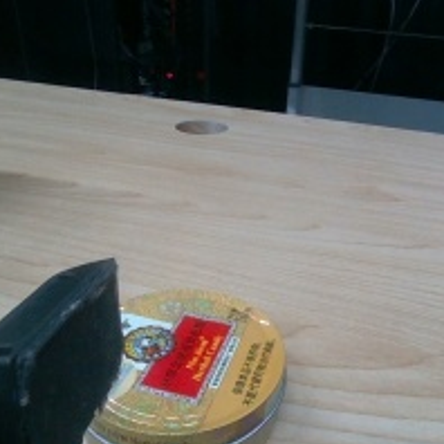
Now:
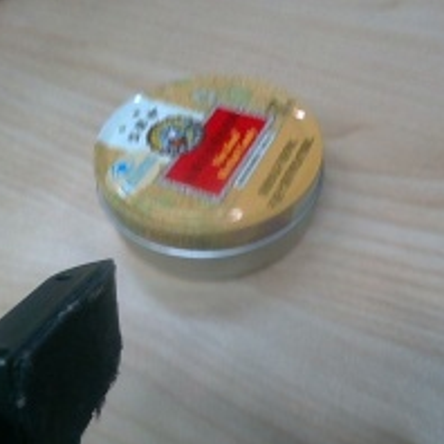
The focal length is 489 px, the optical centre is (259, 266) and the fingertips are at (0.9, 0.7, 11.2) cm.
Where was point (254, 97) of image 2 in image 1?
[216, 306]
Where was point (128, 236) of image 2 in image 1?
out of view
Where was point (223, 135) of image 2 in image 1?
[192, 341]
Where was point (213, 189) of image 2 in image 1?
[190, 391]
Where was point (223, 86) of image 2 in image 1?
[187, 298]
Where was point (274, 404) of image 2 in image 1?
out of view
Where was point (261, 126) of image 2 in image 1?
[226, 331]
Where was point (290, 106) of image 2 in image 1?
[249, 313]
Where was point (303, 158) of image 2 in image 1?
[268, 357]
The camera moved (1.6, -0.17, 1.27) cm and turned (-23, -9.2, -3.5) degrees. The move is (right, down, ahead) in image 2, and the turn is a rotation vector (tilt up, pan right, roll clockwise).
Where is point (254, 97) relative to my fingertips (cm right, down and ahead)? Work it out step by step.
Match in image 1: (216, 306)
Lens distortion: small
Without the rotation = (216, 306) rotated by (23, 9.2, 3.5) degrees = (299, 103)
Shift in x = 299 - 254 = 45 px
Pixels from centre = 299 - 259 = 40 px
Depth = (focal length * move right - pixels from centre * move ahead) / shift = (489 * 1.6 - 40 * 1.27) / 45 = (782.4 - 50.8) / 45 = 731.6 / 45 = 16.3 cm
Right of the camera = (x - centre x) * depth / focal length = (254 - 259) * 16.3 / 489 = -0.2 cm
Down from the camera = (y - centre y) * depth / focal length = (97 - 266) * 16.3 / 489 = -5.6 cm
From the fingertips = (right, down, depth) - fingertips = (-0.2, -5.6, 16.3) - (0.9, 0.7, 11.2) = (-1.1, -6.3, 5.1) cm
Would the fingertips close on that exact spot? no
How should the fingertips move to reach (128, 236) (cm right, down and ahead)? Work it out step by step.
Match in image 1: out of view, so can't triangulate
Depth by eye: about 14.1 cm
Right of the camera = (x - centre x) * depth / focal length = (128 - 259) * 14.1 / 489 = -3.8 cm
Down from the camera = (y - centre y) * depth / focal length = (236 - 266) * 14.1 / 489 = -0.9 cm
From the fingertips = (right, down, depth) - fingertips = (-3.8, -0.9, 14.1) - (0.9, 0.7, 11.2) = (-4.7, -1.6, 2.9) cm
Would the fingertips close on that exact spot? no
